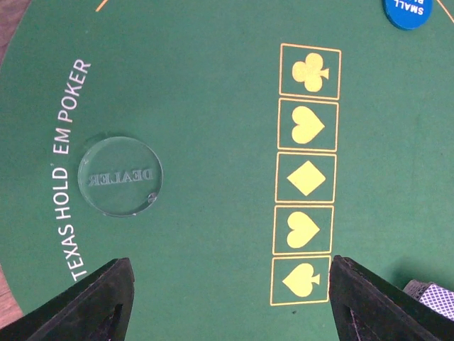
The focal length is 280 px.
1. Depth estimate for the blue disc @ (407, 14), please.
approx. 0.248 m
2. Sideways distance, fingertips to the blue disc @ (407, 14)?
right by 0.159 m
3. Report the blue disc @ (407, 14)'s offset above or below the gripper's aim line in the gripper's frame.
up by 0.097 m
